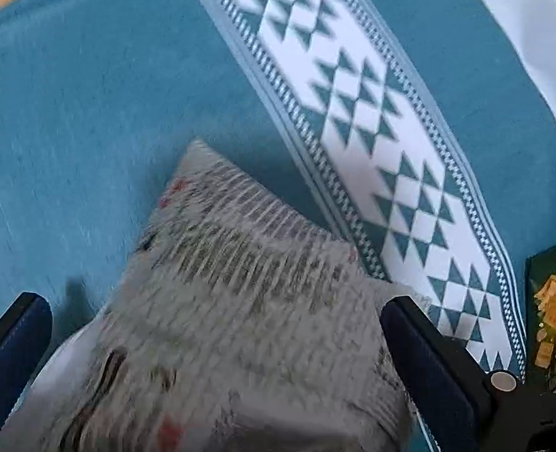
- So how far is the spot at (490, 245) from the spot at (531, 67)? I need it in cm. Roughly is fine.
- 11 centimetres.
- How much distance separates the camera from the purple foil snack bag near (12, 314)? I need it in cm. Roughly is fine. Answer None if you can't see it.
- None
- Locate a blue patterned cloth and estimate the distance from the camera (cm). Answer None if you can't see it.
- (27, 116), 12 centimetres
